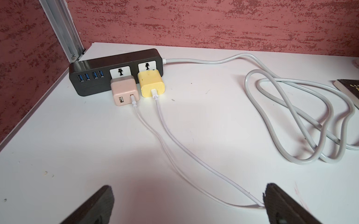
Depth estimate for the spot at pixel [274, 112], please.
279 mm
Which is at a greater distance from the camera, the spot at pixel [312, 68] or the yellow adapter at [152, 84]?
the spot at pixel [312, 68]
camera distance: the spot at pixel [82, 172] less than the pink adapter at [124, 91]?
yep
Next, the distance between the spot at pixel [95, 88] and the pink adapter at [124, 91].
63 mm
